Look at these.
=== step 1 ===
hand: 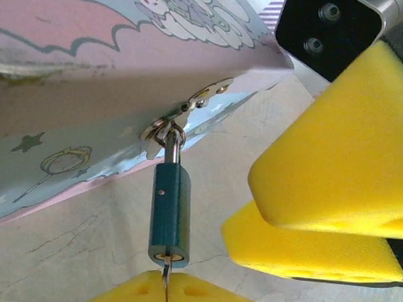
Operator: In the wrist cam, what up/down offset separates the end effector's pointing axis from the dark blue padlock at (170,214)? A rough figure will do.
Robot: Up 0.02m.
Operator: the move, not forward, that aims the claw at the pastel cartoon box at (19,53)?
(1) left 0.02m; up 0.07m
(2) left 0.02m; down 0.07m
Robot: (1) left 0.02m; up 0.07m
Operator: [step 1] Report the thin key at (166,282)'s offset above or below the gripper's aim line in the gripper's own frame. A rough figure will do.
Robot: Up 0.01m.
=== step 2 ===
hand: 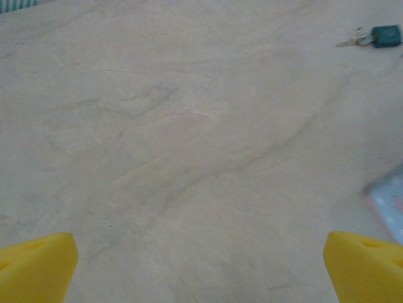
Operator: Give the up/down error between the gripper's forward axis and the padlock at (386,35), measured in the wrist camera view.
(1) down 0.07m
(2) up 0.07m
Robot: (2) up 0.07m
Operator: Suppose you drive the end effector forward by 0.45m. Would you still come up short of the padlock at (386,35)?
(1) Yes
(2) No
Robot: (2) No
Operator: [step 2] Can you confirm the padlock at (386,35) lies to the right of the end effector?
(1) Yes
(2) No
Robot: (1) Yes
